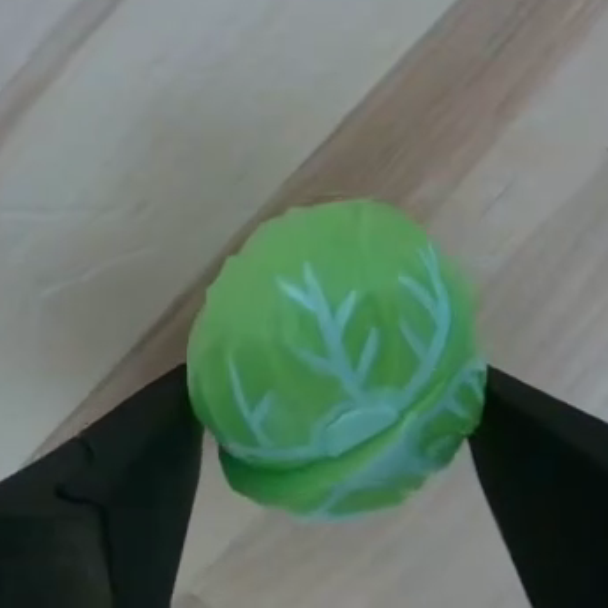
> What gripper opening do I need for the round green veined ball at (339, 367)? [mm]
Best guess: 44 millimeters.
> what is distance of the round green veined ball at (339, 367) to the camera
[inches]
Maybe 3.1 inches.
